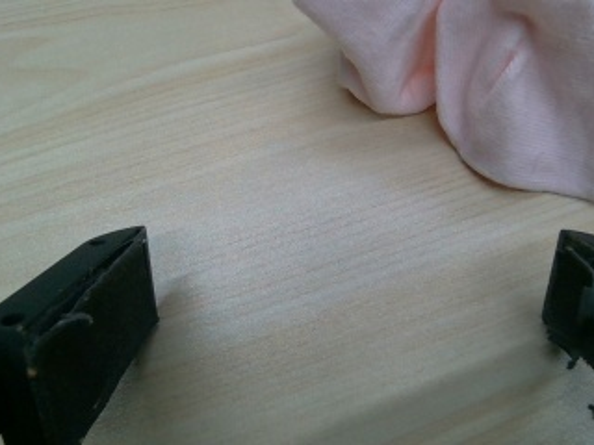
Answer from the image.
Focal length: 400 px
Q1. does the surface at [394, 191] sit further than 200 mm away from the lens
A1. no

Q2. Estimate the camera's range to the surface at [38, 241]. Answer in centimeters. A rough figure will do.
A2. 11 cm

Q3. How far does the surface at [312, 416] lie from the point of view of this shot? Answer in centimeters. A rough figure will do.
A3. 9 cm

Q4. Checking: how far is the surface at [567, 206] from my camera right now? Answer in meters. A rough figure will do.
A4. 0.11 m

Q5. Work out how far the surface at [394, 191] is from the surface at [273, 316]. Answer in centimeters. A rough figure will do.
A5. 5 cm

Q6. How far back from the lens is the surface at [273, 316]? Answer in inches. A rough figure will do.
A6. 4 in

